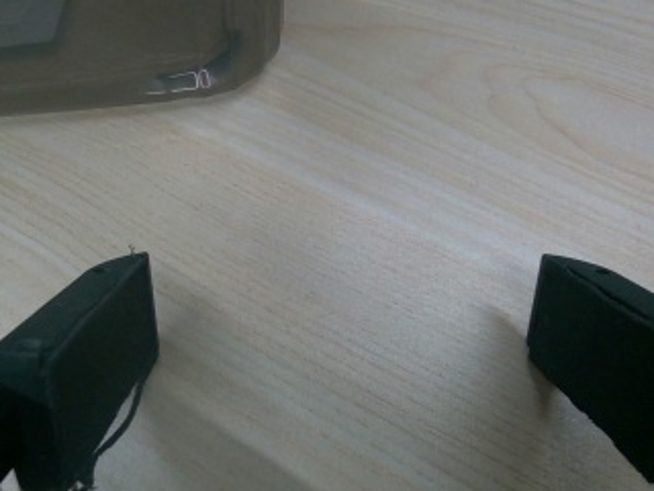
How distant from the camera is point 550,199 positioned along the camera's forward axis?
4.90 inches

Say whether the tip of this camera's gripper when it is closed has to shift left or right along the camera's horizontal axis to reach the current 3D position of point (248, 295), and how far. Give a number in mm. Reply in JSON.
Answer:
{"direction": "left", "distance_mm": 22}

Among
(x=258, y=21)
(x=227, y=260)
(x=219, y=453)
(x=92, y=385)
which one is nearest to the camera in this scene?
(x=92, y=385)

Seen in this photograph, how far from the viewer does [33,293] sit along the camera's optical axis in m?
0.104

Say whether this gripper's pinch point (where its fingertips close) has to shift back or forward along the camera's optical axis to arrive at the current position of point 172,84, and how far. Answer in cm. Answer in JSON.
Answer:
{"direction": "forward", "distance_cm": 2.5}

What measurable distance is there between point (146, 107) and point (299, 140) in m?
0.049

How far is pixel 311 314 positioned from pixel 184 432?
0.037 meters

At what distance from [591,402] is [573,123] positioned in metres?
0.094

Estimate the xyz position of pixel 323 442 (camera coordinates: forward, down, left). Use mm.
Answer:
(92, 41, 1)

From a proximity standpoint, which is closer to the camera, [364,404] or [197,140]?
[364,404]

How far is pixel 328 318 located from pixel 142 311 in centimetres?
4.3

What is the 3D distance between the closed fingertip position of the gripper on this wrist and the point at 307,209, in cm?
1.9

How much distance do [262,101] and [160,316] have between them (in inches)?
2.87

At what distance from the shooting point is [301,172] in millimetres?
125

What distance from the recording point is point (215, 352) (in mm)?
100

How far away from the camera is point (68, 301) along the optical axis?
6.5 cm

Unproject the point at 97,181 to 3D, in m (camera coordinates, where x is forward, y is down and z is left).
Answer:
(0.121, -0.018, 0.064)

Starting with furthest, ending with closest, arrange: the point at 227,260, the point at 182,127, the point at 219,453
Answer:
the point at 182,127 → the point at 227,260 → the point at 219,453

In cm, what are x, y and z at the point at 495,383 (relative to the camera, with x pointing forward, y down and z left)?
(10.0, 3.0, -3.7)

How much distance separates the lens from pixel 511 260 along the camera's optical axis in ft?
0.377

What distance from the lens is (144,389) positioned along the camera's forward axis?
0.095 metres

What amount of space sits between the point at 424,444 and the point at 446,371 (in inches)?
0.65

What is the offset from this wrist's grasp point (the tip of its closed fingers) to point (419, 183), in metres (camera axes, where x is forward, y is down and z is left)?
(0.012, -0.024, -0.023)

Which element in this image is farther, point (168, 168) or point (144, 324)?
point (168, 168)

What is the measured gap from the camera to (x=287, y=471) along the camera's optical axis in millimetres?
89

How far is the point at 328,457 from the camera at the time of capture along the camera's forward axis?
0.298 ft
